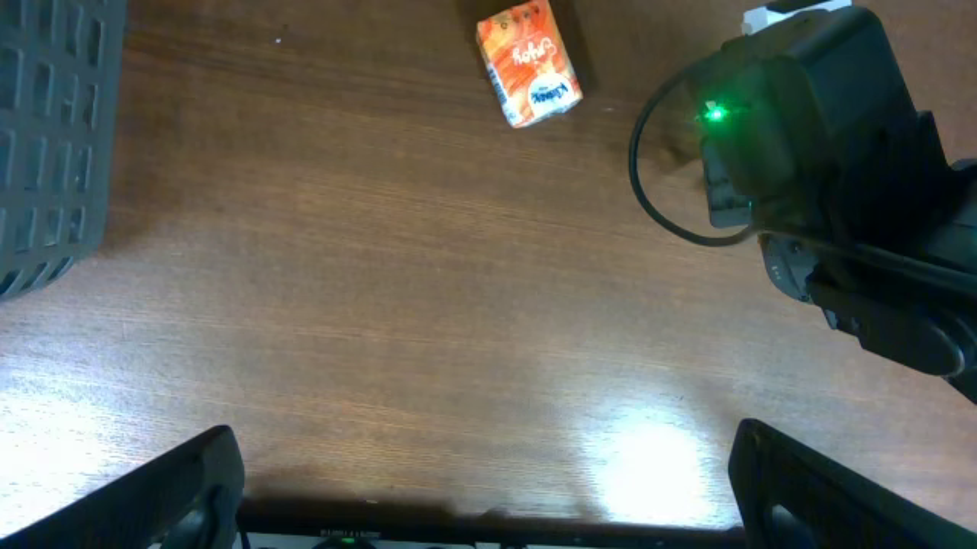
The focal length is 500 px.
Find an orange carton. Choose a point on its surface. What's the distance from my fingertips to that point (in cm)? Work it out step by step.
Where the fingertips would meet: at (484, 450), depth ≈ 9.5 cm
Orange carton: at (521, 43), depth ≈ 34.0 cm
Forward = object depth − fingertip depth = 34.0 − 9.5 = 24.5 cm
Right of the fingertips ≈ 2.3 cm
Down from the fingertips ≈ -19.3 cm
Distance = √(forward² + right² + down²) = √(24.5² + 2.3² + (-19.3)²) = 31.3 cm
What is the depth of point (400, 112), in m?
0.361
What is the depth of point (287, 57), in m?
0.344
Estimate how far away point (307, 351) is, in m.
0.372
